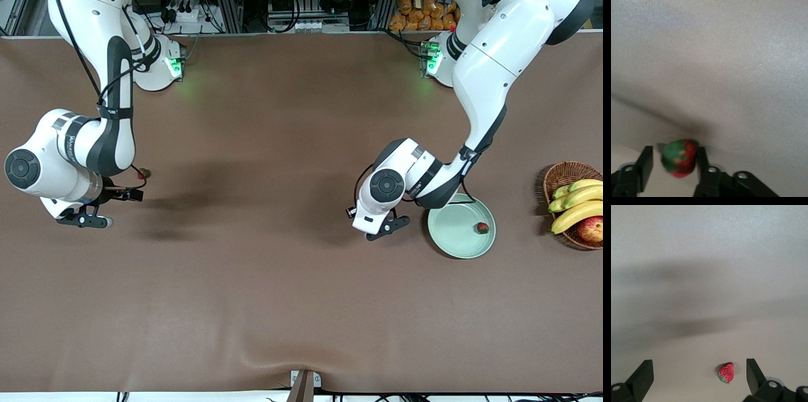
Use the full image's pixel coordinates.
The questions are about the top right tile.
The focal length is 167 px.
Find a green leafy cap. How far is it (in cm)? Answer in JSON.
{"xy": [679, 158], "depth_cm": 14.2}
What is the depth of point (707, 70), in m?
0.140
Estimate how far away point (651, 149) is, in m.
0.154
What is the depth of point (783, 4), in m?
0.120
